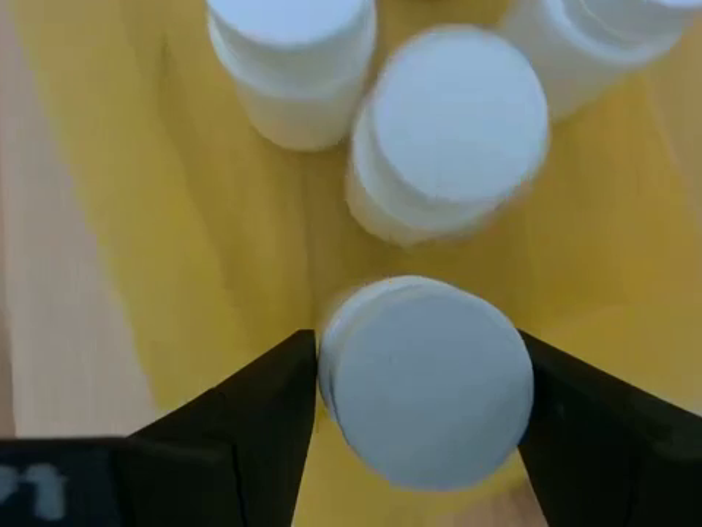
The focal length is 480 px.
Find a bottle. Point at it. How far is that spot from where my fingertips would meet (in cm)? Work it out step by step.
Where the fingertips would meet: at (413, 351), depth ≈ 11.0 cm
Bottle: at (293, 46), depth ≈ 9.2 cm
Forward = object depth - fingertip depth = 9.2 - 11.0 = -1.8 cm
Right of the fingertips ≈ -2.5 cm
Down from the fingertips ≈ -6.3 cm
Straight-line distance = √(forward² + right² + down²) = √((-1.8)² + (-2.5)² + (-6.3)²) = 7.0 cm
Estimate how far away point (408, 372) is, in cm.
8.1
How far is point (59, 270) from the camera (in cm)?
15.4
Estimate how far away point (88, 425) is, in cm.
15.3
